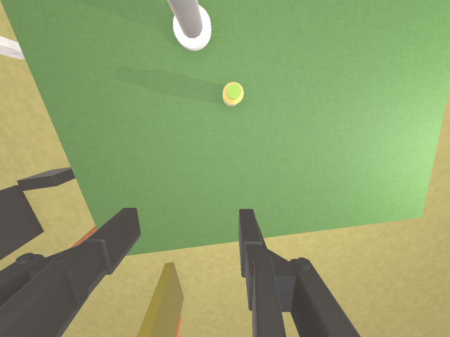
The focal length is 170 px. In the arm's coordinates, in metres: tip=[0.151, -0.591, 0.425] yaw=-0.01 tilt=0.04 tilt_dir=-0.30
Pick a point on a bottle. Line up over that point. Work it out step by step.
Bottle: pixel (233, 93)
Going straight down, the gripper lands at: (215, 138)
Error right in the image: about 0.044 m
Error up in the image: about 0.108 m
Image right, in the arm's axes = (cos(yaw), sin(yaw)) = (cos(-0.01), sin(-0.01)) = (1.000, -0.010)
Image up, in the arm's axes = (-sin(yaw), cos(yaw)) = (0.010, 1.000)
Move = error right * image right + error up * image up = 0.044 * (1.000, -0.010) + 0.108 * (0.010, 1.000) = (0.045, 0.108) m
Goal = tip + move = (0.151, -0.591) + (0.045, 0.108) = (0.196, -0.483) m
Length of the move = sqrt(0.045^2 + 0.108^2) = 0.117 m
Lined up to begin with (within 0.02 m)? 0.117 >= 0.02, so no
